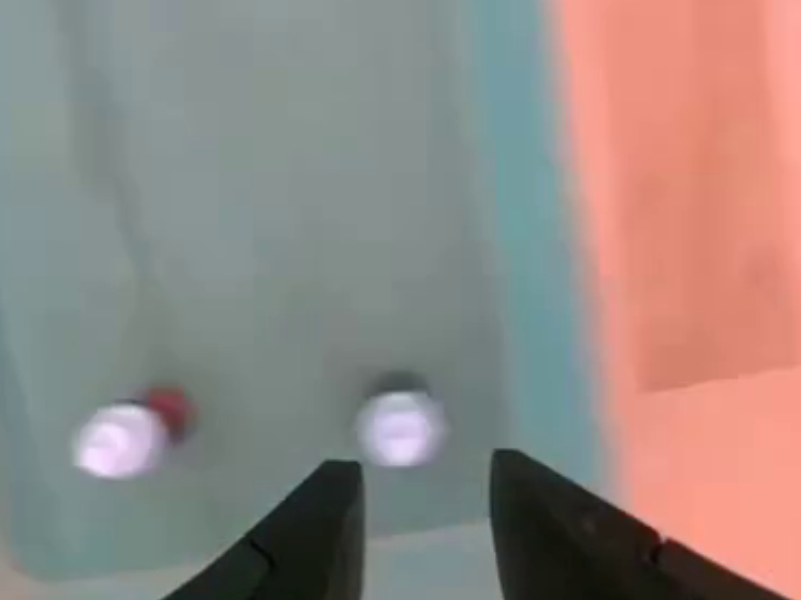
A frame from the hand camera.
Q: How far would the fingers have to move in a straight line to touch the white cap located at (124, 436)?
A: 10.0 cm
